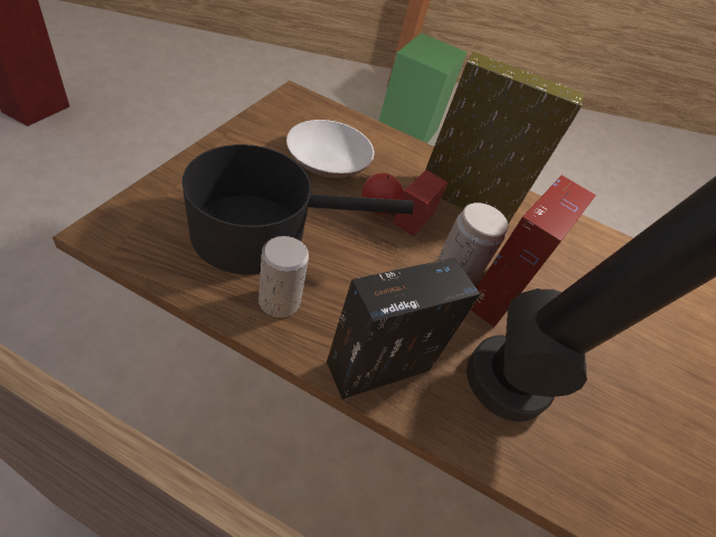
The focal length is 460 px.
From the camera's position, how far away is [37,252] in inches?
62.21

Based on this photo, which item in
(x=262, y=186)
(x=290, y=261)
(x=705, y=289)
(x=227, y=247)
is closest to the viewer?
(x=290, y=261)

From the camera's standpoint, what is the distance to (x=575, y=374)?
0.58 metres

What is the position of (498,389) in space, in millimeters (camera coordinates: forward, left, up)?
(670, -206, -178)

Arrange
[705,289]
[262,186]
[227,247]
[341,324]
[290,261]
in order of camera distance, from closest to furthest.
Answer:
[341,324] < [290,261] < [227,247] < [262,186] < [705,289]

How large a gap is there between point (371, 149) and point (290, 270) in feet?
1.50

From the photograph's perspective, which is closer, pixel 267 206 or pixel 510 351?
pixel 510 351

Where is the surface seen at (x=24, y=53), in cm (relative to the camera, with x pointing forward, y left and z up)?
(181.3, 132.5, 85.4)

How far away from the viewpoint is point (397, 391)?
26.56 inches

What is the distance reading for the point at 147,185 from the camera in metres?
0.84

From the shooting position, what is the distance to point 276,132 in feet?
3.37

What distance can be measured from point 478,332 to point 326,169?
0.46m

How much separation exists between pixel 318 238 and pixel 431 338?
32.5 centimetres

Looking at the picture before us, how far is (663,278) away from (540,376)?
0.20 m

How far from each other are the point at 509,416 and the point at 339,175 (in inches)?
21.16

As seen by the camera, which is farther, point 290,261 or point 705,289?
point 705,289

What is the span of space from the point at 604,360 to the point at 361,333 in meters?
0.50

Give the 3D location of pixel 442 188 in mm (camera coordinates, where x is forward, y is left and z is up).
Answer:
(872, -161, 153)

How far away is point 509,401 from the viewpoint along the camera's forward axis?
2.170 ft

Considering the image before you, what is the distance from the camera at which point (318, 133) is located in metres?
1.02

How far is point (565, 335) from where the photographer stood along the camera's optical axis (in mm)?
563

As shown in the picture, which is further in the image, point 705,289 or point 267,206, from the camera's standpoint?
point 705,289

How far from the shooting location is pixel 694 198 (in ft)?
1.44
